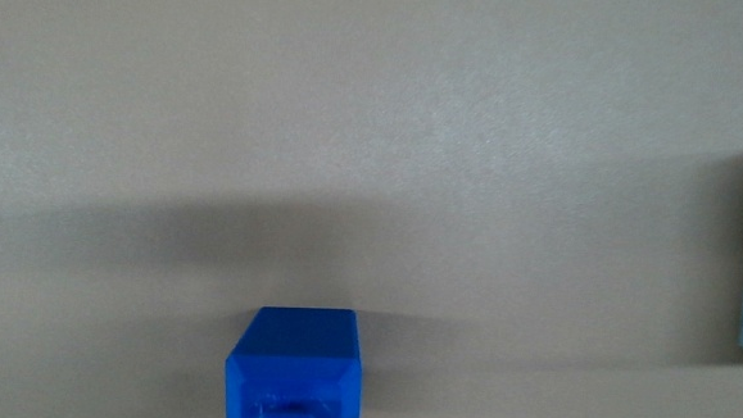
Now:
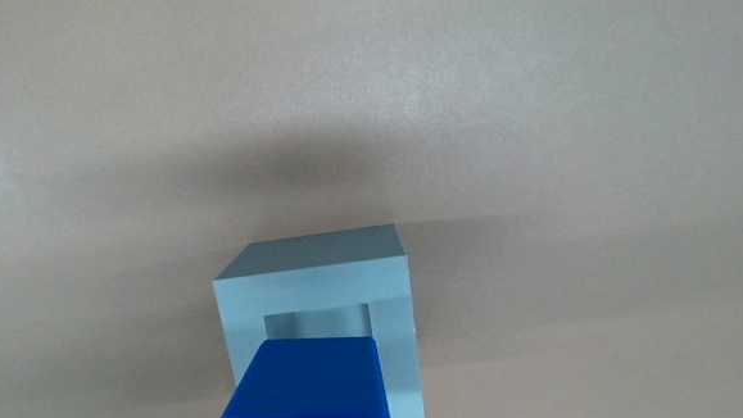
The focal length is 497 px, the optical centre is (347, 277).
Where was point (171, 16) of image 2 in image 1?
out of view
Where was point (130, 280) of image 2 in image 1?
[581, 184]
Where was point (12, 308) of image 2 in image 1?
[395, 203]
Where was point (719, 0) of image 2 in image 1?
out of view
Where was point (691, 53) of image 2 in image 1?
out of view
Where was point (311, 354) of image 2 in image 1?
moved
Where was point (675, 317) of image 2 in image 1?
out of view
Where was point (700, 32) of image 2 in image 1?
out of view
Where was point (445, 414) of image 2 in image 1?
out of view
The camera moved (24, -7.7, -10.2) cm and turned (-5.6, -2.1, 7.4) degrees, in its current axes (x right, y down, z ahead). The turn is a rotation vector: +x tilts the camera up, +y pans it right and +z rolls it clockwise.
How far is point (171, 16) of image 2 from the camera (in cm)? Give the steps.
Match in image 1: out of view, so can't triangulate
Estimated depth ≈ 26.5 cm
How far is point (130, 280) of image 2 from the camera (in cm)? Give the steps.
Match in image 1: (581, 184)
Lens distortion: small
Without the rotation = (581, 184) rotated by (5.6, 2.1, -7.4) degrees = (592, 98)
Disparity in x = 592 − 130 = 462 px
Pixels from centre = 592 − 347 = 245 px
Depth = (focal length × move right − pixels from centre × move ahead) ÷ disparity = (497 × 24 − 245 × (-10.2)) ÷ 462 = (11928 − (-2499)) ÷ 462 = 14427 ÷ 462 = 31.2 cm
